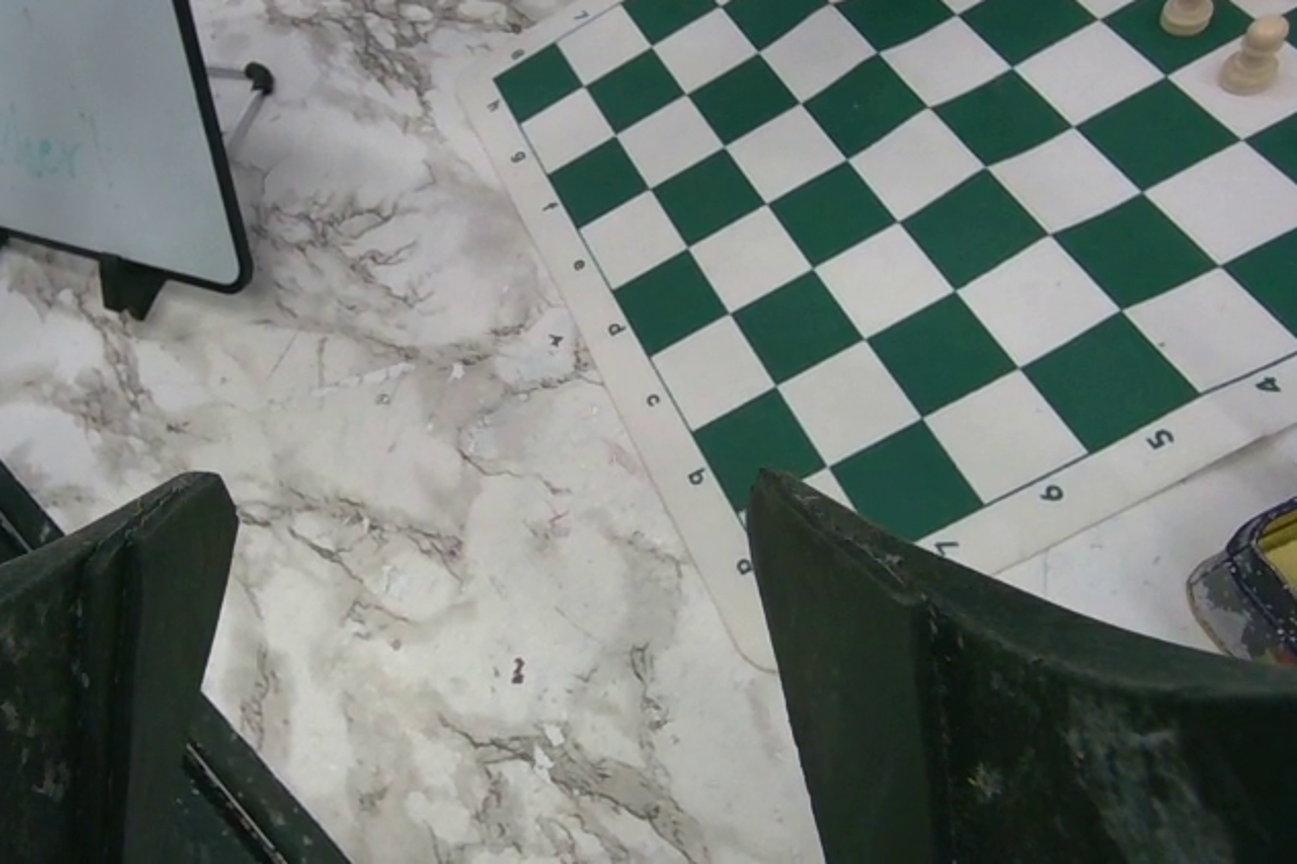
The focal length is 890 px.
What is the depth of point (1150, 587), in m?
0.27
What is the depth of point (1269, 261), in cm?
29.5
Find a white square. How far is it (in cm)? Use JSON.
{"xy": [1035, 300], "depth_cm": 31.8}
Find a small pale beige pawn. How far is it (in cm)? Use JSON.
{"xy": [1252, 64], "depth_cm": 31.2}
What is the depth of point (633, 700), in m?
0.32
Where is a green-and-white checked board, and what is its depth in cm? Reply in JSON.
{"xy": [969, 267], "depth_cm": 33.1}
